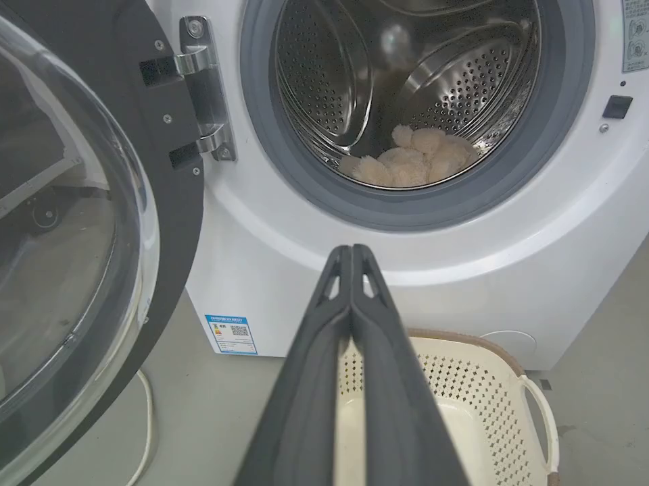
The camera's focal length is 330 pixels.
In camera coordinates, the white washing machine located at column 540, row 229 has a depth of 38 centimetres.
The distance between the lens and pixel column 11, row 444 is 23 centimetres.
A straight line from pixel column 449, row 362 to the plush toy located at column 410, row 162 would be 33 centimetres long.
Of the steel drum located at column 466, row 88 and the plush toy located at column 410, row 162, the shallower in depth is the plush toy.
The cream basket located at column 481, row 399 lies at roughly 50 centimetres from the camera.
